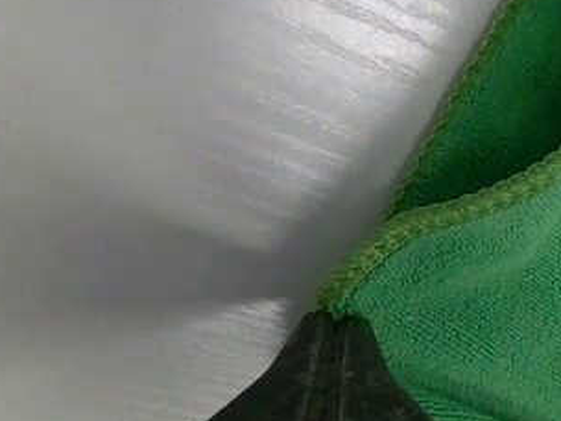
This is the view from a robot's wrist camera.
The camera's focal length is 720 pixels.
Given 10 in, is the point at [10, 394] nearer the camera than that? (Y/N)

Y

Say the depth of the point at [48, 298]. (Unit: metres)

0.144

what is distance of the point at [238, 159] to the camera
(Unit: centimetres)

14.4

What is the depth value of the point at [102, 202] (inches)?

5.5

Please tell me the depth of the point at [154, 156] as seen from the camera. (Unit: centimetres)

13.9

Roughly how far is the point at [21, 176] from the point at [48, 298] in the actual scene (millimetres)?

25

